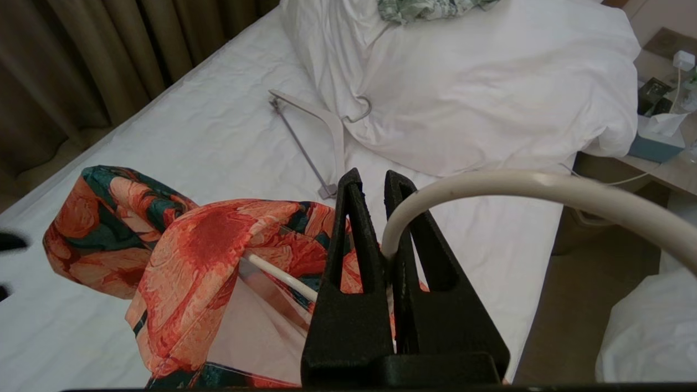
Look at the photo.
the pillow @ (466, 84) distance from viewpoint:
88.5 centimeters
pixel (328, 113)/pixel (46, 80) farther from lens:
pixel (46, 80)
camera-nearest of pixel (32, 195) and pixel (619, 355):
pixel (32, 195)
